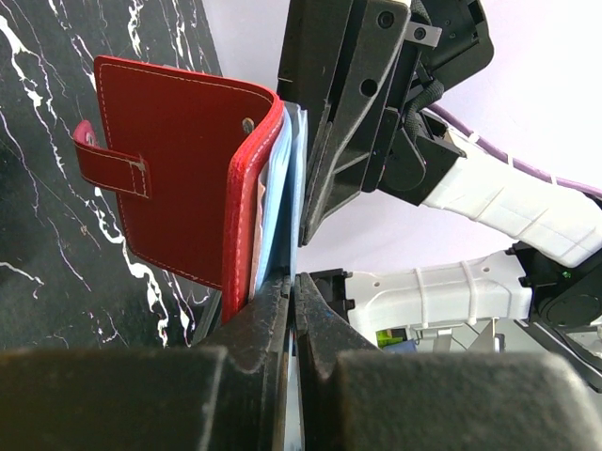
Prompt: is the point at (446,66) closer than 120 mm to the camera
Response: no

Prompt: Please tell me whether the point at (365,93) or the point at (152,36) is farther from the camera. Reply in plain English.
Response: Between the point at (365,93) and the point at (152,36), the one lying at greater depth is the point at (152,36).

Prompt: From this vantage point, how far off is the point at (563,121)? I need it in mm. Reply in plain English.
Response: The camera is separated from the point at (563,121) by 628 mm.

